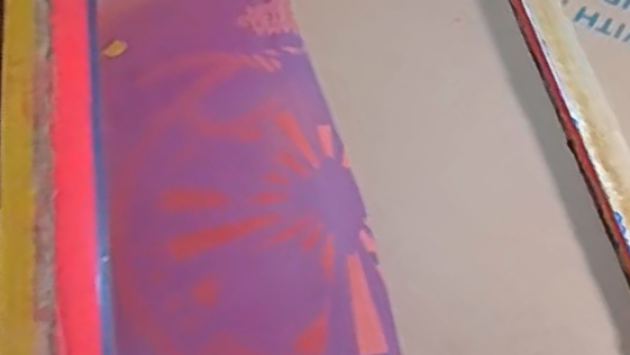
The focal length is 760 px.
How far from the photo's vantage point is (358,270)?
24.29 inches

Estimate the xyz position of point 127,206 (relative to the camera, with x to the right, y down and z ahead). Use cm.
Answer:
(-14.9, 2.4, 66.6)

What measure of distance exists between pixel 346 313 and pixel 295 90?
9.11 inches

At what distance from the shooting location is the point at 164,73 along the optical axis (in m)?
0.743

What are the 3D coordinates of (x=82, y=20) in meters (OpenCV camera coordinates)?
(-0.212, -0.146, 0.777)

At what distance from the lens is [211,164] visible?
68.6 cm

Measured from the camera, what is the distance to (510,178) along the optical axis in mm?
706

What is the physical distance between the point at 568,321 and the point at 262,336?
0.831 feet

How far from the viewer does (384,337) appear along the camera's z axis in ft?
1.920

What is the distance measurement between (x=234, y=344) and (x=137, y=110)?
245 millimetres

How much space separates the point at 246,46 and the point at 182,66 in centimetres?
6.2

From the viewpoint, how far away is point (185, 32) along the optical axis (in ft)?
2.512

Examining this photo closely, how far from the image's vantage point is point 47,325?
0.609m

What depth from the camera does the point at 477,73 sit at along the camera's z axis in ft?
2.524

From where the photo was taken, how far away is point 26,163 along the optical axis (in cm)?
69.6

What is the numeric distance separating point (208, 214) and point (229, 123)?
9.5 centimetres

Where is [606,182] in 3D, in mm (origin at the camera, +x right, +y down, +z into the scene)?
(263, 4, 654)

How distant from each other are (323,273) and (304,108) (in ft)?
0.560
